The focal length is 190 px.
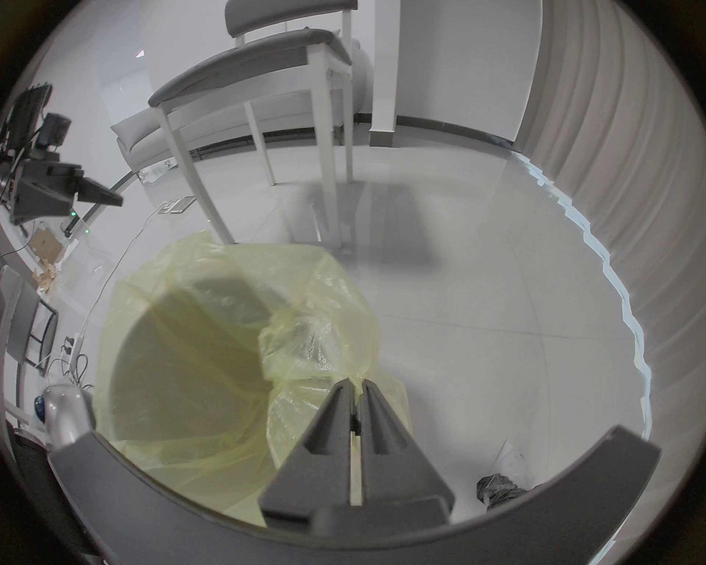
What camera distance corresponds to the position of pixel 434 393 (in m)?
0.290

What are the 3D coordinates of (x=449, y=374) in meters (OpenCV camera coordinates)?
(0.177, 0.166, 0.306)

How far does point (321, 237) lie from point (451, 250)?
1.177ft

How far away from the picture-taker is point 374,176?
731 mm

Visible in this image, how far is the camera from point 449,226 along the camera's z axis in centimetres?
53.8

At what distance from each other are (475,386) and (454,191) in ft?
2.297

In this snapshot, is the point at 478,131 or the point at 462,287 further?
the point at 478,131

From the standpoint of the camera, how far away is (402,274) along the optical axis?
0.438 meters

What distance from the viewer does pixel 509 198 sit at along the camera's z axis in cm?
67.2

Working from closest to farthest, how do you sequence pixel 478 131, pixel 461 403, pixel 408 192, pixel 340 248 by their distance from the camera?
pixel 461 403 → pixel 340 248 → pixel 408 192 → pixel 478 131

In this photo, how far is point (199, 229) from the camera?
601mm

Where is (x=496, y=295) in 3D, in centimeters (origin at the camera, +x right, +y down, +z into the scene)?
(34.9, 3.0, 39.5)

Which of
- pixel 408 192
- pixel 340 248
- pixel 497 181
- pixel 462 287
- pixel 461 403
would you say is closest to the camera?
pixel 461 403

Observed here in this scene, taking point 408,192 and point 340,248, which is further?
point 408,192

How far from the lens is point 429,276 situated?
0.432m

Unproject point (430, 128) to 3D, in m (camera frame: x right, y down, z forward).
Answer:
(0.677, -1.337, 1.300)

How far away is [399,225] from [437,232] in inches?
4.44

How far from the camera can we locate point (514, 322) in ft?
1.156

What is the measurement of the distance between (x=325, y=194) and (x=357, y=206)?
9.85 inches

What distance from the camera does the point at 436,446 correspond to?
23.8 cm

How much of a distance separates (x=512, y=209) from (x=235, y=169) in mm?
1413

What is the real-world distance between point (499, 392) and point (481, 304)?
0.195 metres

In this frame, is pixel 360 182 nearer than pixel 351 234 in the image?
No
